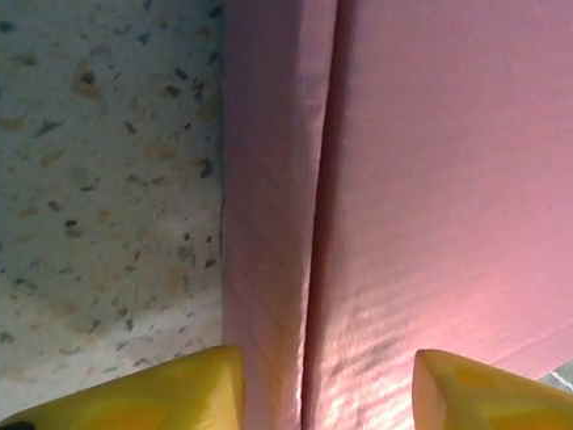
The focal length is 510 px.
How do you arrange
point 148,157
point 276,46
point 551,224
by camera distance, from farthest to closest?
point 551,224, point 148,157, point 276,46

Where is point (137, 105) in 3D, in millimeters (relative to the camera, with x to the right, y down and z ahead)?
(-24, -17, 82)

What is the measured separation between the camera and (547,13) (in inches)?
3.17

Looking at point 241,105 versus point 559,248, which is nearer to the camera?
point 241,105

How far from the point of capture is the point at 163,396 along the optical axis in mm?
74

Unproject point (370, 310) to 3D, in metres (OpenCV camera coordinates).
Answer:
(0.015, 0.016, 0.089)

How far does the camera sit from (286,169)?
0.235ft

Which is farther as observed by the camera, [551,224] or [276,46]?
[551,224]

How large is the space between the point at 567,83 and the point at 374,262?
0.168ft

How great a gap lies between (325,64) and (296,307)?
0.038 meters

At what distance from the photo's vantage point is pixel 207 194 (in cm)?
9.6

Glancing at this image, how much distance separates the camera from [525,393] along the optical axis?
0.071m

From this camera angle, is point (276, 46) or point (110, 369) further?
point (110, 369)

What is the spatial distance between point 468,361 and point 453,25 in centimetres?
5.3

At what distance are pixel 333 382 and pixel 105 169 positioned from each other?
0.177 feet

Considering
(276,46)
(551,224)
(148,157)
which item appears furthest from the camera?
(551,224)

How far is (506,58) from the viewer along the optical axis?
0.080 meters

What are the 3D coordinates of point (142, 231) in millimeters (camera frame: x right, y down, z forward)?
(-26, 3, 94)

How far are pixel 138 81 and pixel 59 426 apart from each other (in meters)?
0.049

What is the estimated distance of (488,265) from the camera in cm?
10.4

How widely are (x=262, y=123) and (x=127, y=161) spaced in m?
0.025

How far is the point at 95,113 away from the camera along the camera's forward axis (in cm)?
7.9

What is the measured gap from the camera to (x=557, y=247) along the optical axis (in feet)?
0.386
